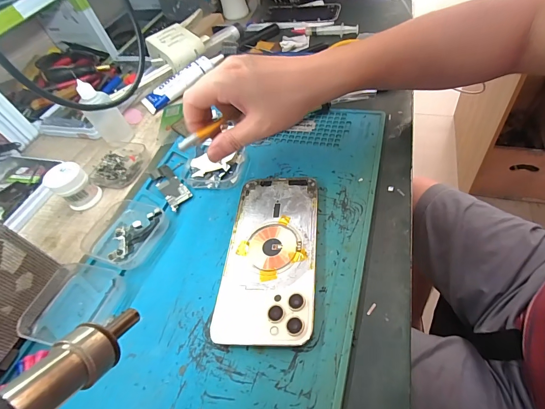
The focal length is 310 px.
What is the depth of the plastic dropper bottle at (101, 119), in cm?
38.6
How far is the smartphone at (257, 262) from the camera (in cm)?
27.7
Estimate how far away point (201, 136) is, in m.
0.28
